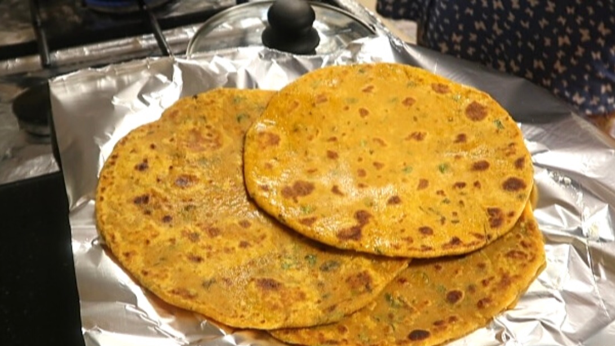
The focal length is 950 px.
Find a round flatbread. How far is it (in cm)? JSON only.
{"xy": [221, 225], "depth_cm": 56.3}
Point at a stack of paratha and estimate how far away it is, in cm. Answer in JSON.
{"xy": [331, 208], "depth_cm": 56.7}
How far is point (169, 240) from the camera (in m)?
0.553
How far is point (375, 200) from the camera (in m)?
0.573
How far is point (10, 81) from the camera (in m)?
0.721
